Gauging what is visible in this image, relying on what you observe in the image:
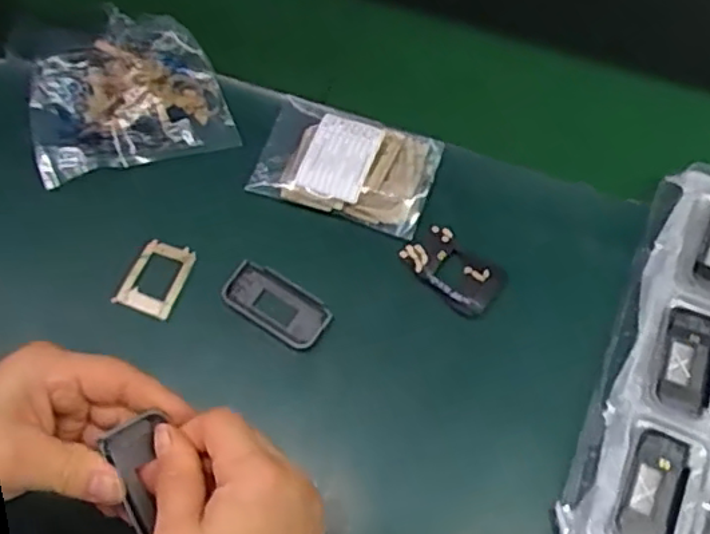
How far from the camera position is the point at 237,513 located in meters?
0.333

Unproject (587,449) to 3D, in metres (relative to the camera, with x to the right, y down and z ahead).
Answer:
(0.153, 0.119, 0.493)

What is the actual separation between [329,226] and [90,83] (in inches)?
9.06

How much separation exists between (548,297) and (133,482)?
318 millimetres

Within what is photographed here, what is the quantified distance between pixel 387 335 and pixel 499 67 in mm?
400

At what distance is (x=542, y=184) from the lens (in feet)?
1.937

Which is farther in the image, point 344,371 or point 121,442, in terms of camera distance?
point 344,371

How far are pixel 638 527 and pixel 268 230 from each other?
0.334 meters

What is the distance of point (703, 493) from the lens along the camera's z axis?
471 mm

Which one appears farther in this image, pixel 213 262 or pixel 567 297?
pixel 213 262

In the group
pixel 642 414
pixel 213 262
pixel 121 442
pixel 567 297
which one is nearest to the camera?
pixel 121 442

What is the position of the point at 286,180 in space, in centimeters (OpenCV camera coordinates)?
(-5.3, -6.7, 57.5)

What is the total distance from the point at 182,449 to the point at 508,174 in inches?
13.52

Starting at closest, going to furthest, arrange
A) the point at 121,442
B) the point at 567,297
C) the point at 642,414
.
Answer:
1. the point at 121,442
2. the point at 642,414
3. the point at 567,297

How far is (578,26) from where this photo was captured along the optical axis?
3.893ft

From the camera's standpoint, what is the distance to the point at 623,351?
513 mm

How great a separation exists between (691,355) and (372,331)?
228 mm

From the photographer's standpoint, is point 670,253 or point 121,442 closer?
point 121,442

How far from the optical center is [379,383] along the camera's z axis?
1.897 ft

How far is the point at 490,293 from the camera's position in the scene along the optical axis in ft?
1.816

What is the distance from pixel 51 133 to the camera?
606 mm

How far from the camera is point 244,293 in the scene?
1.789 ft

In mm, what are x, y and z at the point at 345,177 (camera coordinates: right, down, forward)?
(-7, -68, 564)
